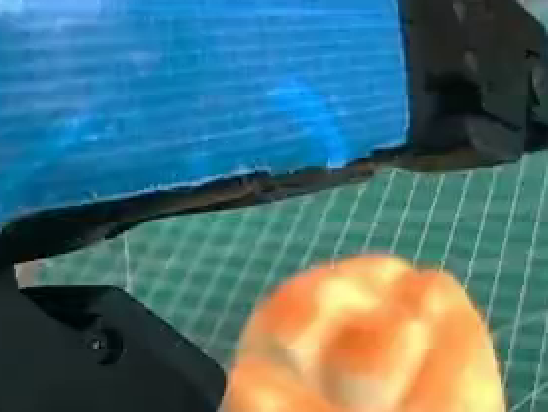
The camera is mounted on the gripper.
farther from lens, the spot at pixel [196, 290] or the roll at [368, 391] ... spot at pixel [196, 290]
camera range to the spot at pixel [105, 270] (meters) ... 0.29
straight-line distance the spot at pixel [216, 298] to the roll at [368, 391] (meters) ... 0.09
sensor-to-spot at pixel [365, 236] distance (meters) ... 0.27
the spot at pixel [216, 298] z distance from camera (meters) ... 0.27
